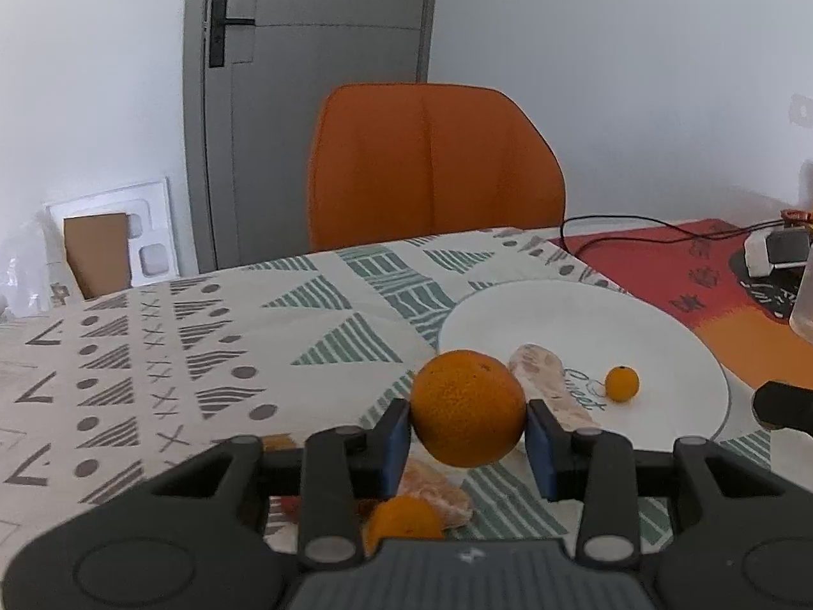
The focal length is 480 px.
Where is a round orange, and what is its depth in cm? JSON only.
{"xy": [466, 400], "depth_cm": 13.8}
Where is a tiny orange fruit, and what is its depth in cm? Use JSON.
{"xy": [622, 379], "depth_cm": 31.6}
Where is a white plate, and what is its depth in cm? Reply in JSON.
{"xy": [597, 327], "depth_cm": 38.1}
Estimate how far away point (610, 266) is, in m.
0.552
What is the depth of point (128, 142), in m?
1.173
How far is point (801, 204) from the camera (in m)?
0.685
